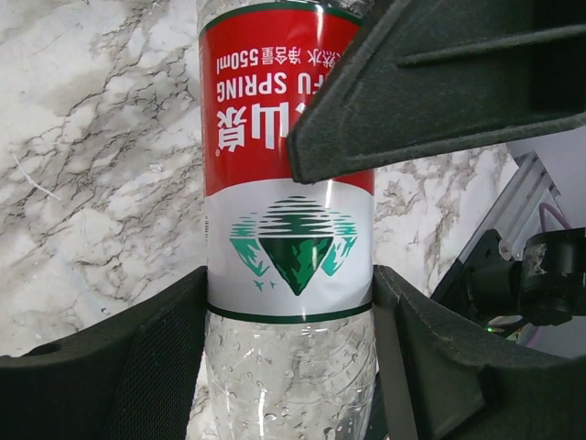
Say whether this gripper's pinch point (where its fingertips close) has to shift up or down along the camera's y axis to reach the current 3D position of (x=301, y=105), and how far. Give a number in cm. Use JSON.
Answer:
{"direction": "up", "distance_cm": 5.3}

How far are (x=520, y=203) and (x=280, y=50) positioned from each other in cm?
60.9

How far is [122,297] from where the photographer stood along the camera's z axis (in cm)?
28.9

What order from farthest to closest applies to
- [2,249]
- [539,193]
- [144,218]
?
1. [539,193]
2. [144,218]
3. [2,249]

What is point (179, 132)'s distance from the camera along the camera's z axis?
13.36 inches

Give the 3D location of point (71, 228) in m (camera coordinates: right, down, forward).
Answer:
(-0.154, 0.006, 0.282)

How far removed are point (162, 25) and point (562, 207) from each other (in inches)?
26.88

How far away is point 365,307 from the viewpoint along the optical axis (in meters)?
0.124

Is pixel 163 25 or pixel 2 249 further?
pixel 163 25

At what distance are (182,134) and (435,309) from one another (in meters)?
0.291

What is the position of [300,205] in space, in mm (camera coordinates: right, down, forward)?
(2, -4, 113)

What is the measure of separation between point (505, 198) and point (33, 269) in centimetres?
58.9

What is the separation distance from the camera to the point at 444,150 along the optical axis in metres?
0.099

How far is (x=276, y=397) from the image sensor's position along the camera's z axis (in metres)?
0.115

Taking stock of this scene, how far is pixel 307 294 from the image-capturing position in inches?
4.44

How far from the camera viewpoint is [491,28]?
0.324ft

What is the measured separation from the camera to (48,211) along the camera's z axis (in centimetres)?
27.7

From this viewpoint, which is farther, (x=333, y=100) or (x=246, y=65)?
(x=246, y=65)

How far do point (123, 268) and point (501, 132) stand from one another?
26.8 centimetres

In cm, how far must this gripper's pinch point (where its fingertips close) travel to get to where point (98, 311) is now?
19.1

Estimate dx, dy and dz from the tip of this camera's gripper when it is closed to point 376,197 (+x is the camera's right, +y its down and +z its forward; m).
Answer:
(0.095, -0.046, 0.294)

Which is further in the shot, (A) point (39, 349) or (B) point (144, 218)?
(B) point (144, 218)

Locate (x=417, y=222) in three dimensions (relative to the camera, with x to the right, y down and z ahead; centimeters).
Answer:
(15.0, 0.3, 46.9)

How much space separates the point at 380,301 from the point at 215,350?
5.4cm

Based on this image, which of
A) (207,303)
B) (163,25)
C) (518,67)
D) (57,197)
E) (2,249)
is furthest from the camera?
(163,25)

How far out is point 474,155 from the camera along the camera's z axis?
1.862 ft

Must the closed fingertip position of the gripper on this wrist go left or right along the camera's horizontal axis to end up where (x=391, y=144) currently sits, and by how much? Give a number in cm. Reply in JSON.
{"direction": "right", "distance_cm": 2.5}
